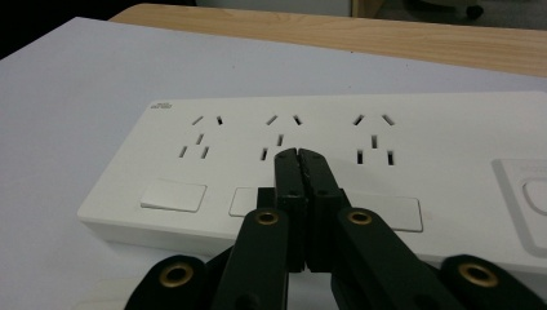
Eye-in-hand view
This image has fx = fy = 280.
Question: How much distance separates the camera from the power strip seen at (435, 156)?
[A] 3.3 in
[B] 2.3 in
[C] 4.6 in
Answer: C

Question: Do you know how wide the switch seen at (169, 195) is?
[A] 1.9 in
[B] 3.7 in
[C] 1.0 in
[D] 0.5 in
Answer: D

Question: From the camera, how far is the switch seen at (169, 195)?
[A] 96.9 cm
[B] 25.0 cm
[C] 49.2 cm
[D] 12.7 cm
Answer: D

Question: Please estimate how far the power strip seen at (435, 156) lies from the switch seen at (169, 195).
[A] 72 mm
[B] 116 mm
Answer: B

